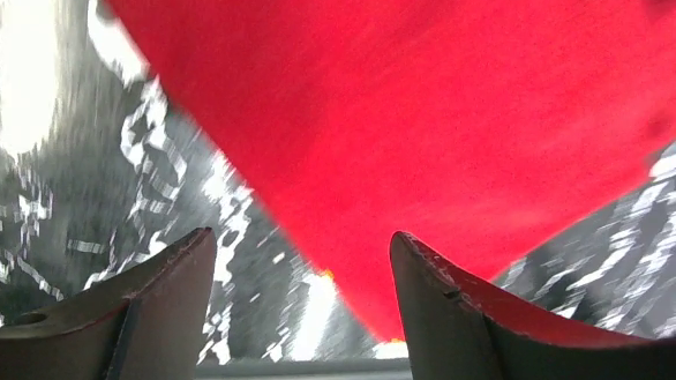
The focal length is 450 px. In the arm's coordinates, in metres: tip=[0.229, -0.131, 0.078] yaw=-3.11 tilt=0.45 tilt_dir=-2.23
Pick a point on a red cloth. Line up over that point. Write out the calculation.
Red cloth: at (449, 74)
Spot straight below the gripper: (265, 164)
Error right in the image: about 0.083 m
Error up in the image: about 0.035 m
Image right, in the arm's axes = (cos(yaw), sin(yaw)) = (cos(-3.11), sin(-3.11)) = (-1.000, -0.032)
Image up, in the arm's axes = (-sin(yaw), cos(yaw)) = (0.032, -1.000)
Move = error right * image right + error up * image up = 0.083 * (-1.000, -0.032) + 0.035 * (0.032, -1.000) = (-0.082, -0.038) m
Goal = tip + move = (0.229, -0.131) + (-0.082, -0.038) = (0.147, -0.169) m
Length of the move = sqrt((-0.082)^2 + (-0.038)^2) = 0.090 m
Lined up before moving (within 0.02 m)? 0.090 >= 0.02, so no
